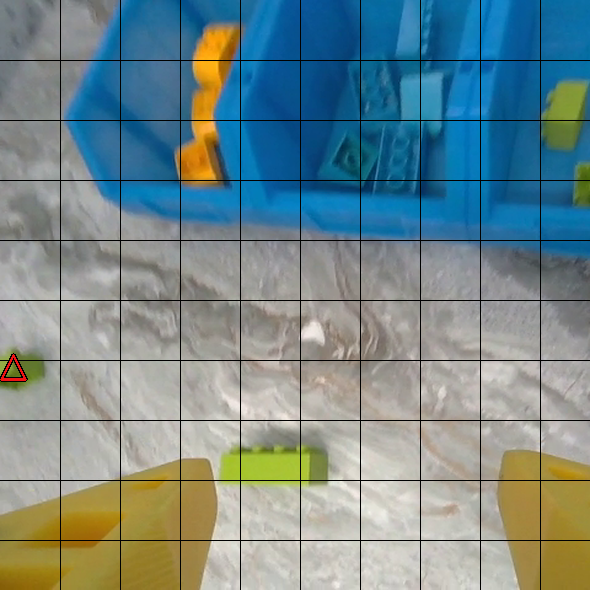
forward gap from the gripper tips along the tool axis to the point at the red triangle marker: 27.1 centimetres.
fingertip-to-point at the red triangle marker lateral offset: 28.7 centimetres left.
